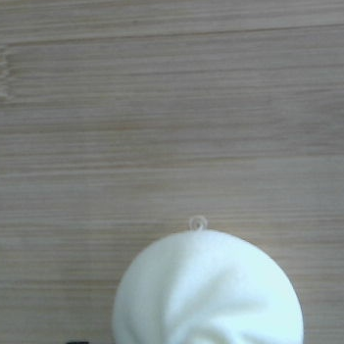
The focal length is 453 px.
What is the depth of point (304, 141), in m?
0.158
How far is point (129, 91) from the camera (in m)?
0.166
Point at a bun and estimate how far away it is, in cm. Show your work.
Pixel: (207, 290)
Opposite edges: (119, 286), (292, 286)
Apparent size = 292 − 119 = 173 px
Real size ≈ 5.3 cm
Distance from the camera = focal length × real size / apparent size = 453 × 5.3 / 173 = 13.9 cm
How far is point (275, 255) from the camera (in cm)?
15.7
